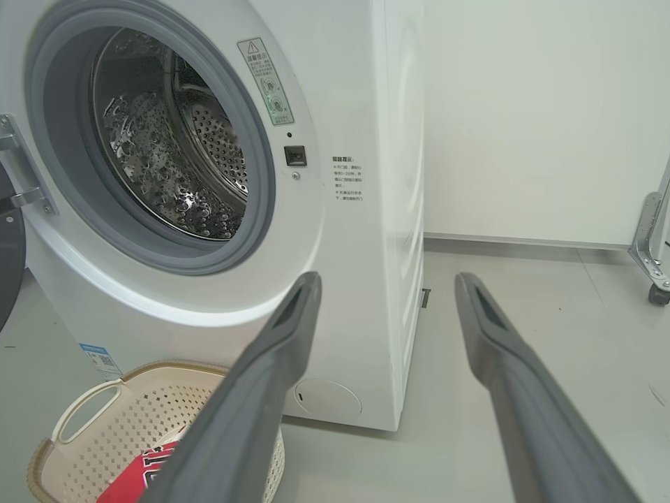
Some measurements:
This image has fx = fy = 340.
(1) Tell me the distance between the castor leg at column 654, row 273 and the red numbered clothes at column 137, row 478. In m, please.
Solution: Straight line: 1.093 m.
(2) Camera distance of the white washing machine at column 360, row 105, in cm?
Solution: Depth: 30.5 cm.
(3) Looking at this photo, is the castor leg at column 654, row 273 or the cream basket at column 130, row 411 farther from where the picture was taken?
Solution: That's the castor leg.
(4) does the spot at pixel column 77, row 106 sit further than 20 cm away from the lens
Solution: yes
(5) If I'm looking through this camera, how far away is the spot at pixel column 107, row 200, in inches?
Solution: Approximately 20.3 in.
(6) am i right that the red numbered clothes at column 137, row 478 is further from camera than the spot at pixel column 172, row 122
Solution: no
